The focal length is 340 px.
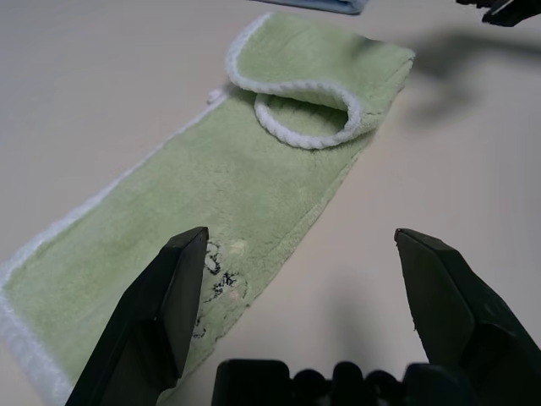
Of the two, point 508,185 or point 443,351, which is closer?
point 443,351

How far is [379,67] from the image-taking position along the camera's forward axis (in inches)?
10.46

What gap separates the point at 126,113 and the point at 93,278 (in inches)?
6.33

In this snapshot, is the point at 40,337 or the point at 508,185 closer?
the point at 40,337

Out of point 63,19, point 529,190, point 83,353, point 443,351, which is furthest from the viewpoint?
point 63,19

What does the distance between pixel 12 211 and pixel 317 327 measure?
199 mm

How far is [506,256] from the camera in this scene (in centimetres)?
18.4

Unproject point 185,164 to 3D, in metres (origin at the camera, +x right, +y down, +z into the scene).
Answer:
(-0.056, -0.029, 0.219)

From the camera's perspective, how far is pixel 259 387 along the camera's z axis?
61 mm

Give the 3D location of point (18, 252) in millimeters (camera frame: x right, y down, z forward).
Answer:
(-142, 25, 186)

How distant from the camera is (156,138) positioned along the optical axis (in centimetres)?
25.3

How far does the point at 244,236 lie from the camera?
0.183 meters

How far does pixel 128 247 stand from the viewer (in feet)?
0.579

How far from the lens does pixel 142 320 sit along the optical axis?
0.237 ft

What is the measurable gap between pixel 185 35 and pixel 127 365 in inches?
15.56

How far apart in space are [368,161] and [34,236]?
21.9 cm

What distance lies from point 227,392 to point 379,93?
244 mm

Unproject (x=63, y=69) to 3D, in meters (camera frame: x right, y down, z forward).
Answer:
(-0.207, -0.139, 0.329)

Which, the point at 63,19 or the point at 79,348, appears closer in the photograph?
the point at 79,348

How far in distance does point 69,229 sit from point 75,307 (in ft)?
0.166

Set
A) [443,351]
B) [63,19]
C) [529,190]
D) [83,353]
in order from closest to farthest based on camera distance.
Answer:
[443,351]
[83,353]
[529,190]
[63,19]

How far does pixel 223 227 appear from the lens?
0.608 ft

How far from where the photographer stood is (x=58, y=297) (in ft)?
0.543
